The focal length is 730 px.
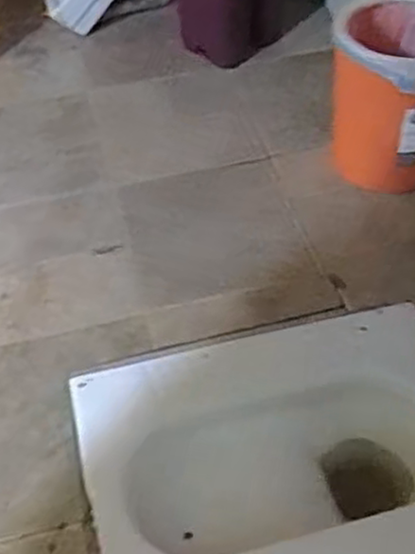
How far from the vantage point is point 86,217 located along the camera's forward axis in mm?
1269

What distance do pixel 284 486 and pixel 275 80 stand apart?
0.835m

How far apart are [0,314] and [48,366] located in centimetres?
13.3

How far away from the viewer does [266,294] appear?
115.7cm

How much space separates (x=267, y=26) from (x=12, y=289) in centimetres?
89.8

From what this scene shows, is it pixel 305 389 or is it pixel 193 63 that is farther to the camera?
pixel 193 63

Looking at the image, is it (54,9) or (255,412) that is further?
(54,9)

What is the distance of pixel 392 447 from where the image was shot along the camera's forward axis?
3.500 ft

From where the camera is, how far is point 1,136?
55.42 inches

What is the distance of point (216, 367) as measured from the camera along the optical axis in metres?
1.069

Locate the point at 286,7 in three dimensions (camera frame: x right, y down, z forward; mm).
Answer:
(179, -607, 1624)

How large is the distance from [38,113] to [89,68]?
18.6 cm

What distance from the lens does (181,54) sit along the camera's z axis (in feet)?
5.191

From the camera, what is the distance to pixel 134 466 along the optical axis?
1.025 meters

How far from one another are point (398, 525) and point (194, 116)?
35.37 inches

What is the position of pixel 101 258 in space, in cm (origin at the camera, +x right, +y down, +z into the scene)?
(-17.2, -3.1, 120.6)

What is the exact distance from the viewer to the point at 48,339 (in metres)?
1.121

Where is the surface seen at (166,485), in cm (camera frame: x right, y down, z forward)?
(-5.5, 28.5, 102.7)

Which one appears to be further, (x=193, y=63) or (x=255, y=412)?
(x=193, y=63)

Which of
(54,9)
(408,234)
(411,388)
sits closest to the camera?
(411,388)

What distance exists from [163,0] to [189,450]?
1058 millimetres

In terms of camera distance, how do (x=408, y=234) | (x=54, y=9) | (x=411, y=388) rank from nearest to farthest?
(x=411, y=388) < (x=408, y=234) < (x=54, y=9)

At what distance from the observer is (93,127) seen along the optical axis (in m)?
1.431
